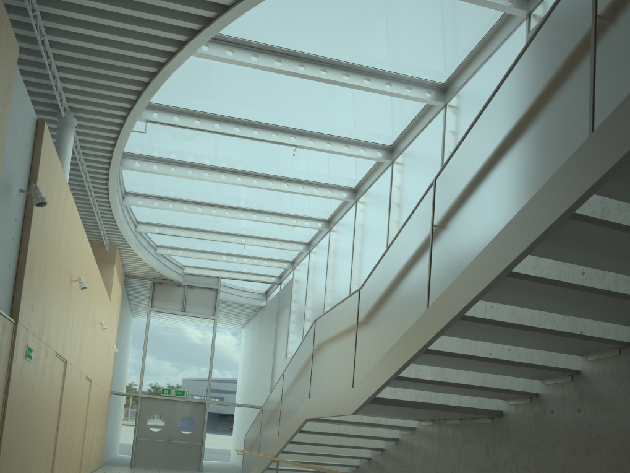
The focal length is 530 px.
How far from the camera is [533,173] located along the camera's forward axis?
2999mm

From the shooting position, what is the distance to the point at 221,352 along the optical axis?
16.0 metres

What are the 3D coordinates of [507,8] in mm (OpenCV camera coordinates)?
(2028, -2291, 6469)

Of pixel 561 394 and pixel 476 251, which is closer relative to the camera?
pixel 476 251

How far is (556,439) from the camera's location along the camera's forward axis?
4.24m

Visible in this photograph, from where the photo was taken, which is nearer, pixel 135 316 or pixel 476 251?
pixel 476 251

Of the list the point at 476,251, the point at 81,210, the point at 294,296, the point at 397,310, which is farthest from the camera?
the point at 294,296

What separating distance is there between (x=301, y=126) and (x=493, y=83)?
3.17 meters

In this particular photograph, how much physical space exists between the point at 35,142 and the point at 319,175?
5699 mm

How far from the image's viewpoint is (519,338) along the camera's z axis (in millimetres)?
3870

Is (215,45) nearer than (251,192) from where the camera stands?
Yes

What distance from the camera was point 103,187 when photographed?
10157 mm

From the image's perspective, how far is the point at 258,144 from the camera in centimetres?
964

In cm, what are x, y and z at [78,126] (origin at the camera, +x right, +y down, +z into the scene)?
(-339, -149, 830)

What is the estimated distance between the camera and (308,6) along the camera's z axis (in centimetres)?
680

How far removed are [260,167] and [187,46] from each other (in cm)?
393

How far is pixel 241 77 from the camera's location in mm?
7998

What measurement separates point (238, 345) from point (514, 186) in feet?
46.0

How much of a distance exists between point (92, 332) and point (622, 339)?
911 cm

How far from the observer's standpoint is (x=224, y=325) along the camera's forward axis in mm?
16336

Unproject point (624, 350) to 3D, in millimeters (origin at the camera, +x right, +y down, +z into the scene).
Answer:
(2338, 832, 3889)

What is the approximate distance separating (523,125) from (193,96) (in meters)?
6.10

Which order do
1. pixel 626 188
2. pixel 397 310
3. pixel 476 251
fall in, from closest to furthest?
pixel 626 188 → pixel 476 251 → pixel 397 310
